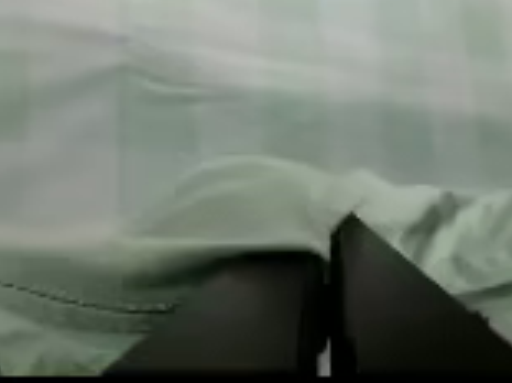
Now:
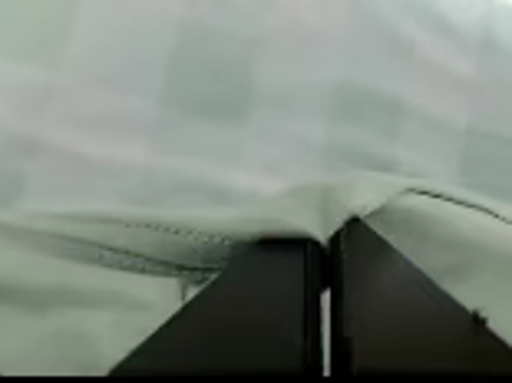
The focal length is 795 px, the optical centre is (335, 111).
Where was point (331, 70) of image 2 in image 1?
out of view
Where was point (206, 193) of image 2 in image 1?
out of view
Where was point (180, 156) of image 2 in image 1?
out of view
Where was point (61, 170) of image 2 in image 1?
out of view
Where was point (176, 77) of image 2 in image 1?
out of view
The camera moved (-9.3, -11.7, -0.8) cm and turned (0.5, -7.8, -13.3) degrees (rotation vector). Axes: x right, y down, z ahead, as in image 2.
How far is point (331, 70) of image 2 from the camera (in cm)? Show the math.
In image 1: out of view, so can't triangulate
Estimated depth ≈ 36.1 cm
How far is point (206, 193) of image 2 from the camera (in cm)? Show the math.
In image 1: out of view, so can't triangulate
Estimated depth ≈ 32.1 cm
